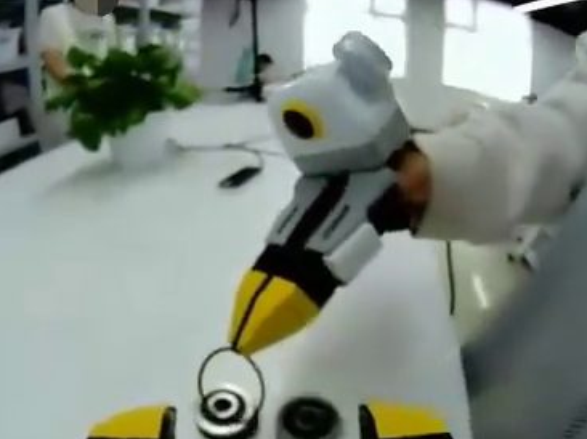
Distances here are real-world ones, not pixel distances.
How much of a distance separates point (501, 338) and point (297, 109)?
245 mm

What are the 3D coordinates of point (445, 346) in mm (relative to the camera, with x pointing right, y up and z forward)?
(139, -111, 270)

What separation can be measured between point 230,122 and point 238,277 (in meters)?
1.006

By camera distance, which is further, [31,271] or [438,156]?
[31,271]

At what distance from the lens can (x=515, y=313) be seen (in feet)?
0.774

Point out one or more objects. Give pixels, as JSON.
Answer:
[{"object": "thin black rubber ring", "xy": [210, 366]}]

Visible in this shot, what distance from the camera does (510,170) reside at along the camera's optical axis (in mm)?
227

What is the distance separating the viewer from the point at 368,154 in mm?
195

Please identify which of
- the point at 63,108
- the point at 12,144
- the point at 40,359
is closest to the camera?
the point at 40,359

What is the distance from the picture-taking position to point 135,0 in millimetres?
2700

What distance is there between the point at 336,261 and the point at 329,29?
537.3cm

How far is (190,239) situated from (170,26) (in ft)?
13.605

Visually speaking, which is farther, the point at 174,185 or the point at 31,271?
the point at 174,185

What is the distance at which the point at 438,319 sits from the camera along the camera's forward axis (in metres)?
0.303

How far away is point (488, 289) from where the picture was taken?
1.489 metres

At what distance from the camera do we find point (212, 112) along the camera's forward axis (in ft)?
4.937

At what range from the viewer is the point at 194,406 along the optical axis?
194 mm

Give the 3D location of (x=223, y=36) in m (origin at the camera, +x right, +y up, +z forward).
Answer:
(-1.011, 2.876, 4.671)
